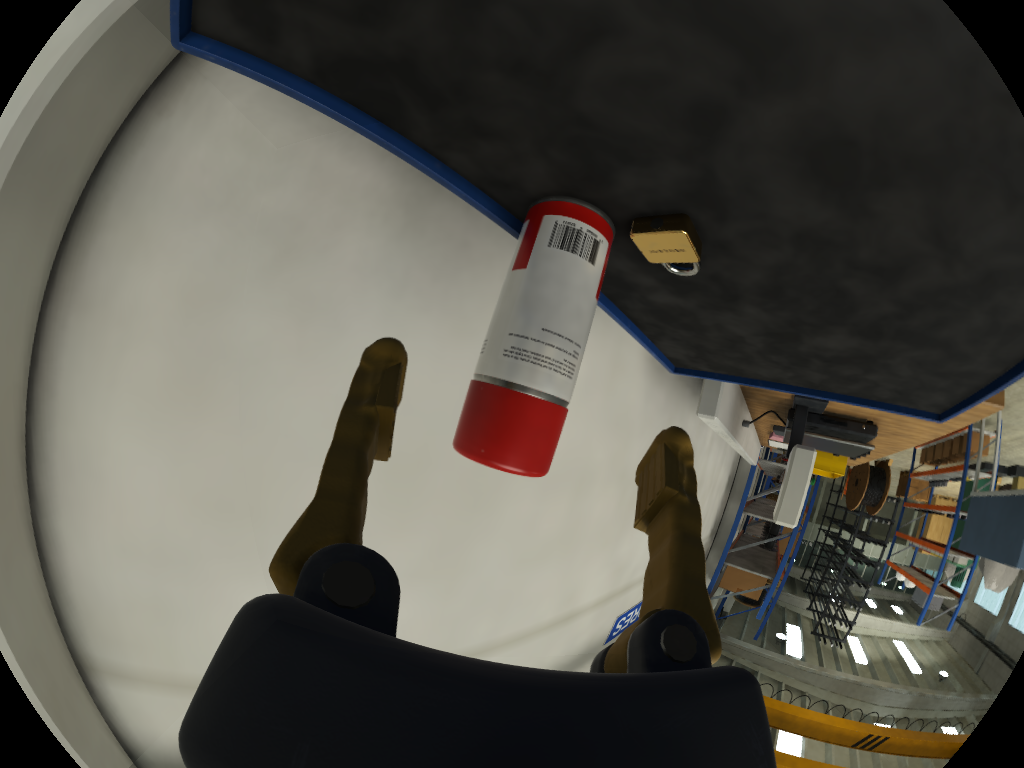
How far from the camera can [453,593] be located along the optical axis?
49.0cm

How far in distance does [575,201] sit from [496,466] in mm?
170

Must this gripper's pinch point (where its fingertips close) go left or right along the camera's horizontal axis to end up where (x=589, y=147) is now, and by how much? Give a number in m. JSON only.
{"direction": "right", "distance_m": 0.033}

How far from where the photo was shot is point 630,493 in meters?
0.878

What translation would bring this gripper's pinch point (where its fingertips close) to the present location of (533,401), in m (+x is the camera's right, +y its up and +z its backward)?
(0.004, 0.002, -0.056)

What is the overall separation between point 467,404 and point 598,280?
0.372ft

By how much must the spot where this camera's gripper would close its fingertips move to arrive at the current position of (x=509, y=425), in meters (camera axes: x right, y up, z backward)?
(-0.009, -0.011, -0.054)

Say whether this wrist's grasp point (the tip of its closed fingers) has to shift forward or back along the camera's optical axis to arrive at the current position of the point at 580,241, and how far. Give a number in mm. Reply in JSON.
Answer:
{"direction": "forward", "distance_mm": 64}

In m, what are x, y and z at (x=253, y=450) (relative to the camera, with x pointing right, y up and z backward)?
(-0.258, -0.066, -0.277)

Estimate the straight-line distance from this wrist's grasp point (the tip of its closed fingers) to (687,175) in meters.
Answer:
0.147

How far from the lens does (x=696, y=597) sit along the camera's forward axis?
0.212 feet

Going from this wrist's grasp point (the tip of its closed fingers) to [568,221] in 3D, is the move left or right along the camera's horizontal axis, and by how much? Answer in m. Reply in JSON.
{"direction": "right", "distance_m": 0.028}

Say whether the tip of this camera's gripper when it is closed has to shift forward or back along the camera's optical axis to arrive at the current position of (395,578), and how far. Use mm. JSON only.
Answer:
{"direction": "back", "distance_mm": 84}

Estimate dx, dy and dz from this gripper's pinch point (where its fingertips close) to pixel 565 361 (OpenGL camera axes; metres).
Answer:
(0.023, 0.024, -0.064)

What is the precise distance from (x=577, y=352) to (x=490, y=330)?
0.179 feet

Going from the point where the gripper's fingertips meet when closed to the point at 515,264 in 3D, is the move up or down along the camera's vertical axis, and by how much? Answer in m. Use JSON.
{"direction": "up", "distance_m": 0.087}

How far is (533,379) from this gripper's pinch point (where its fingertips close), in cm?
5.8

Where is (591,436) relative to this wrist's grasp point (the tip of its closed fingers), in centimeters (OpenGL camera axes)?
(15.2, -9.4, -54.8)

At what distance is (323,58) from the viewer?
105mm

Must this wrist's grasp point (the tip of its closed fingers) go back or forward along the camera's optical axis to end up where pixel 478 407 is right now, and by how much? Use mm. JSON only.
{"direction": "forward", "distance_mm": 62}
